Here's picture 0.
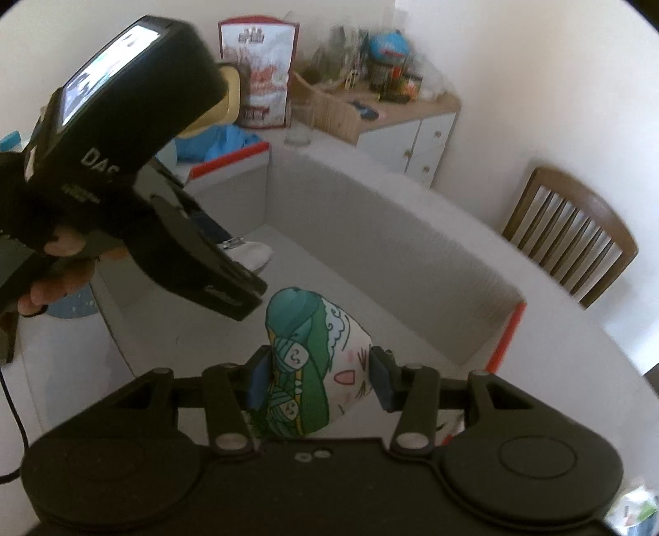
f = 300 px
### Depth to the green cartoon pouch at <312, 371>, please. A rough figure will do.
119 mm

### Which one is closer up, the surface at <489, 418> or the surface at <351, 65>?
the surface at <489, 418>

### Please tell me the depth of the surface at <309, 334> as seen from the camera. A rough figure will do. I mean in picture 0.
122 mm

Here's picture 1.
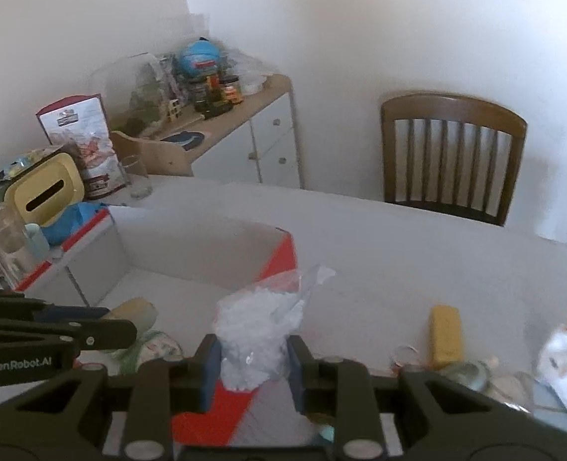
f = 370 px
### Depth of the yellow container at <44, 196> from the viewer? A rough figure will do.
613 mm

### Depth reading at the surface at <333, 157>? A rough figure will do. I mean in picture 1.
1294 mm

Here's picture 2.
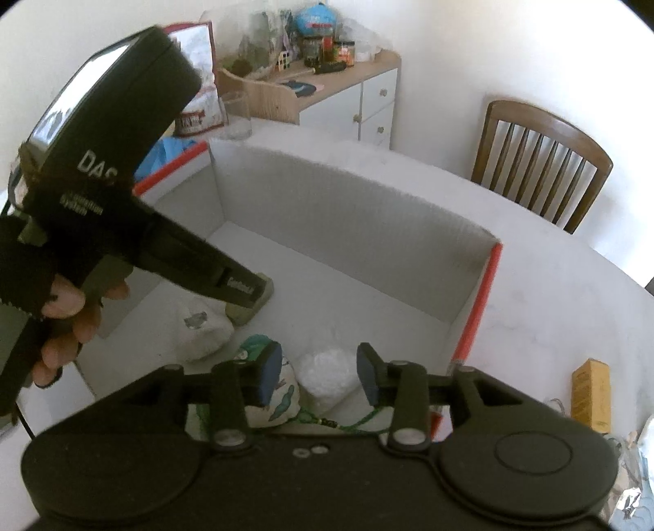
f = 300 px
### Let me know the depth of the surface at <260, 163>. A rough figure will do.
253 mm

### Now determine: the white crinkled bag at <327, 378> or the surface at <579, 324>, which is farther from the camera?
the surface at <579, 324>

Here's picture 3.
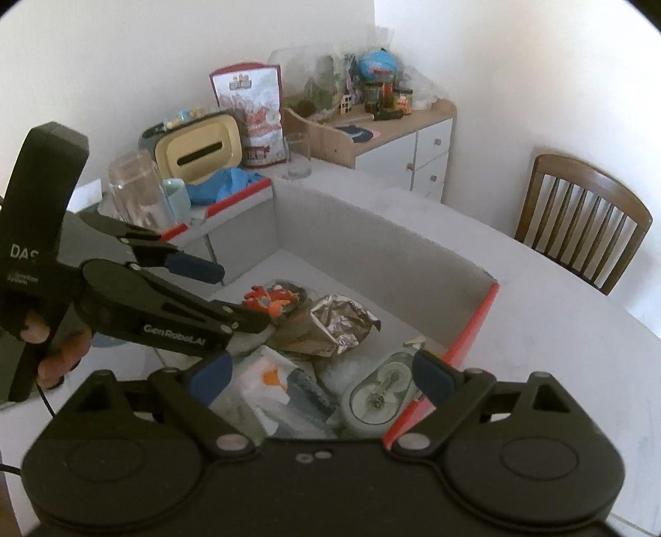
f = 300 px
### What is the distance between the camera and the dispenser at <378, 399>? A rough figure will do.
212 mm

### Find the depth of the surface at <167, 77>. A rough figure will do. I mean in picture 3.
517 mm

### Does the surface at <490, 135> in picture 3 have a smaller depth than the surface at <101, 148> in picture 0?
no

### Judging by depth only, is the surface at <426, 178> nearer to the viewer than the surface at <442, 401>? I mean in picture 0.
no

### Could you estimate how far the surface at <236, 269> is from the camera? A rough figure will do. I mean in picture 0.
151 mm

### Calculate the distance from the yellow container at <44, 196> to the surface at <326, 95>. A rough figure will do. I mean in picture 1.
908 mm

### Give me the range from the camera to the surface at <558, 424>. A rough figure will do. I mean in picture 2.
49 mm

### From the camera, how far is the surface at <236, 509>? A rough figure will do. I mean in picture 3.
38 mm

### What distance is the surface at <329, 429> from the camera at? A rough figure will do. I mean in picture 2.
198 mm

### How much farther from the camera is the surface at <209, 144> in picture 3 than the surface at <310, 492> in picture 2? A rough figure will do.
476 mm

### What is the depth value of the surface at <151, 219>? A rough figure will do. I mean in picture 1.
460 mm

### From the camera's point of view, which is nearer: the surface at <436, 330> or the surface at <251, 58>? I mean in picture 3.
the surface at <436, 330>

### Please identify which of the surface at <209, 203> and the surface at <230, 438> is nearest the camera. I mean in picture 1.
the surface at <230, 438>

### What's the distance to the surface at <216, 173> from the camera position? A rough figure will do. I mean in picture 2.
292 mm

